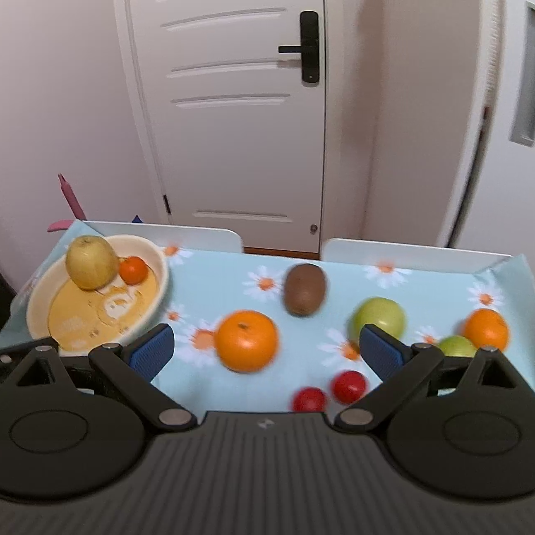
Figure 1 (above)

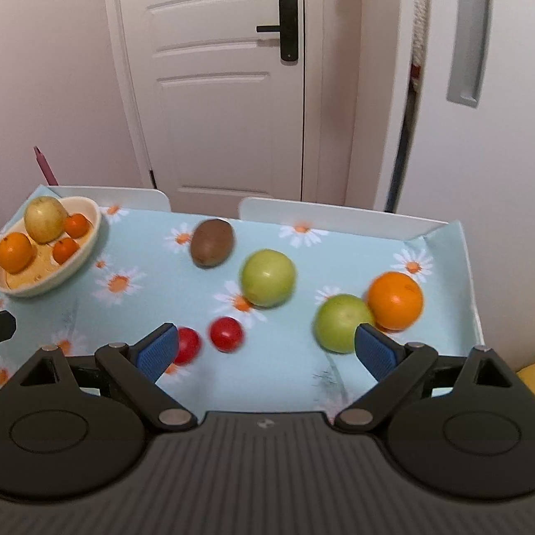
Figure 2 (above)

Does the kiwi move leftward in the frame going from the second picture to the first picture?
no
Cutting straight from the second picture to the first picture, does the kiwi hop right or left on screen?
right
